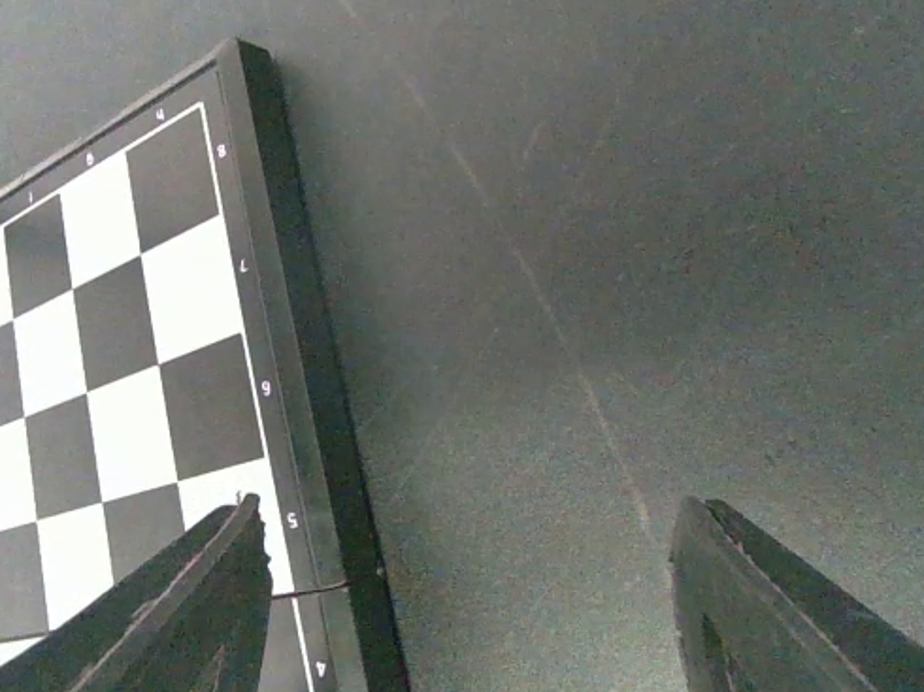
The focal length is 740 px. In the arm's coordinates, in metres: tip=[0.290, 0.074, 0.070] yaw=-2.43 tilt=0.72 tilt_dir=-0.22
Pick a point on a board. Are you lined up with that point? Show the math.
Board: pixel (99, 362)
Where the gripper would land, going straight down: (615, 475)
Gap right in the picture ~ -0.145 m
Gap up in the picture ~ 0.023 m
Picture right, in the arm's axes = (cos(yaw), sin(yaw)) = (cos(-2.43), sin(-2.43)) = (-0.757, -0.653)
Picture up, in the arm's axes = (-sin(yaw), cos(yaw)) = (0.653, -0.757)
Move = gap right * picture right + gap up * picture up = -0.145 * (-0.757, -0.653) + 0.023 * (0.653, -0.757) = (0.125, 0.077) m
New position = tip + move = (0.290, 0.074) + (0.125, 0.077) = (0.415, 0.151) m
Distance to move = sqrt(0.125**2 + 0.077**2) = 0.147 m
Lined up (within 0.02 m)? 0.147 >= 0.02, so no
